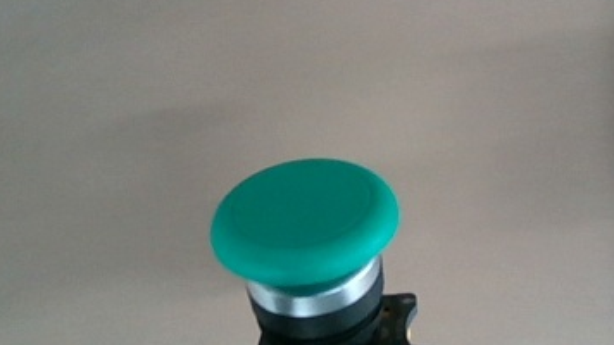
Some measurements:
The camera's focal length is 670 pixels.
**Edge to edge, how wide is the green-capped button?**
My estimate is 3.6 centimetres.

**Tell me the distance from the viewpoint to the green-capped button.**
Estimated at 12.5 centimetres.

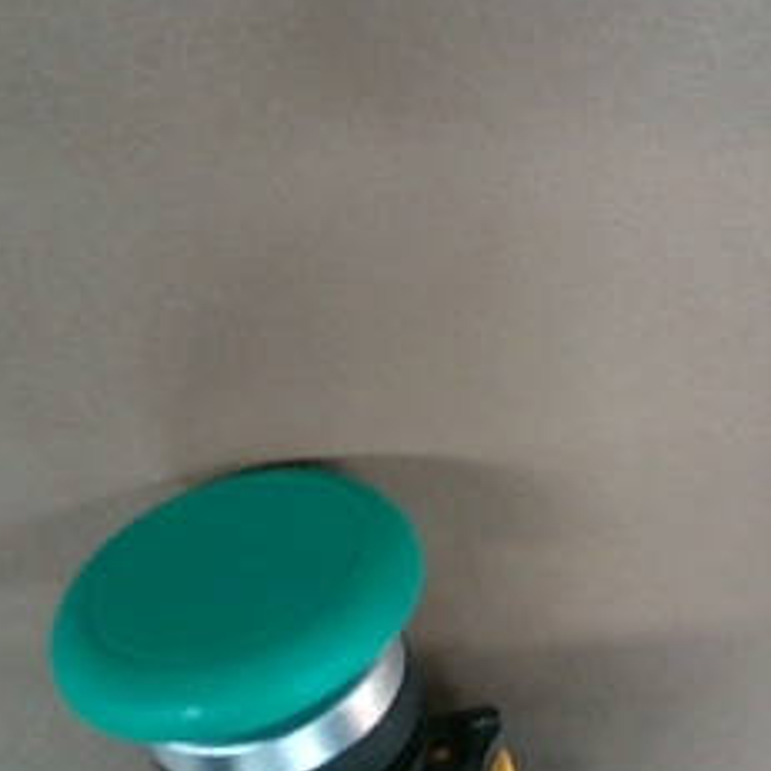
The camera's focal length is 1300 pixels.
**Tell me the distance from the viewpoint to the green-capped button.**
Estimated at 12.9 centimetres.

